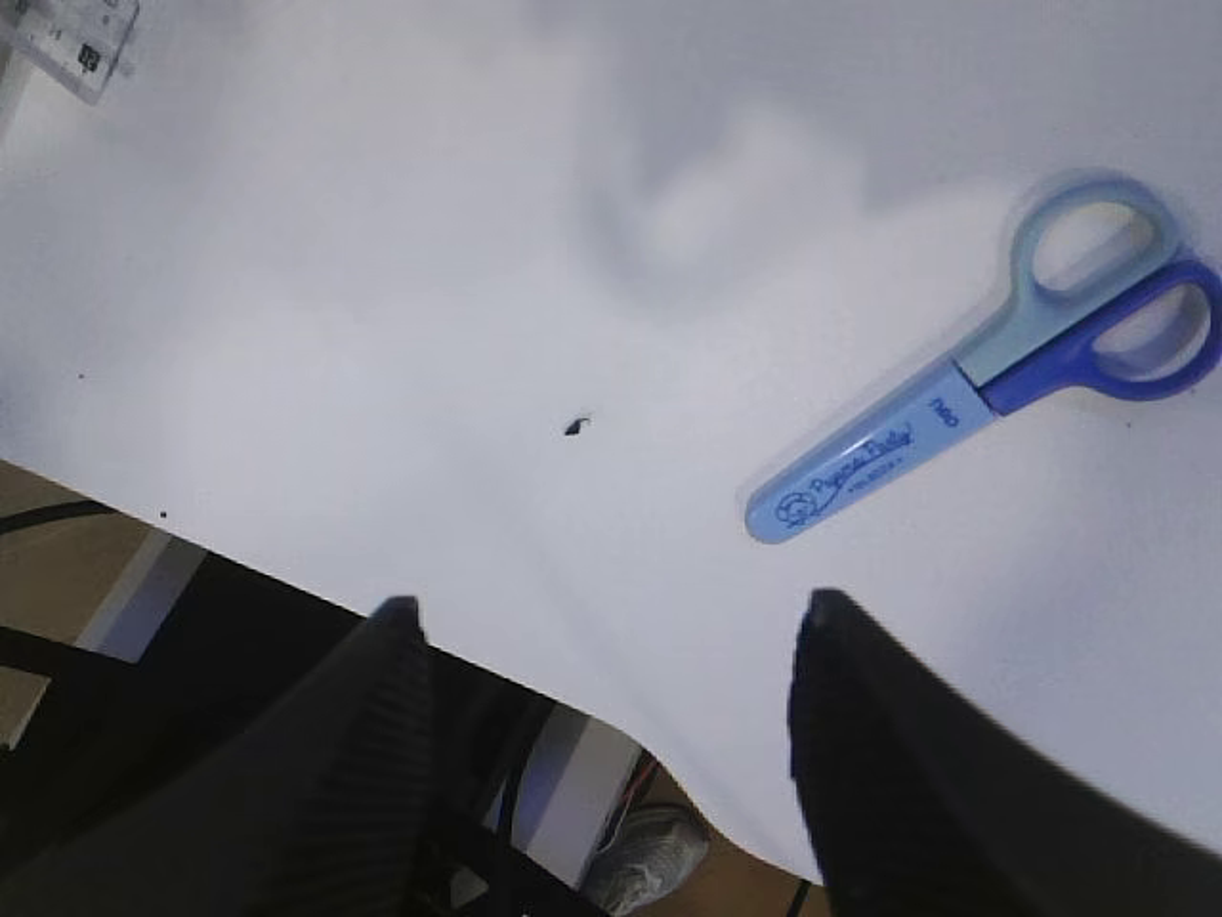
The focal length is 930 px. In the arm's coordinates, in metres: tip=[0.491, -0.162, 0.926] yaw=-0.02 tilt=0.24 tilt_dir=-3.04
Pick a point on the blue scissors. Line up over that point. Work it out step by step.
Blue scissors: pixel (993, 394)
Spot straight below the gripper: (717, 301)
Error right in the picture ≈ 0.067 m
Error up in the picture ≈ -0.015 m
Picture right, in the arm's axes = (cos(yaw), sin(yaw)) = (cos(-0.02), sin(-0.02)) = (1.000, -0.020)
Picture up, in the arm's axes = (-sin(yaw), cos(yaw)) = (0.020, 1.000)
Move = error right × picture right + error up × picture up = 0.067 × (1.000, -0.020) + (-0.015) × (0.020, 1.000) = (0.067, -0.016) m
Goal = tip + move = (0.491, -0.162) + (0.067, -0.016) = (0.558, -0.178) m
Distance to move = √(0.067² + (-0.016)²) = 0.069 m
Lined up before moving (within 0.02 m)? 0.069 ≥ 0.02, so no
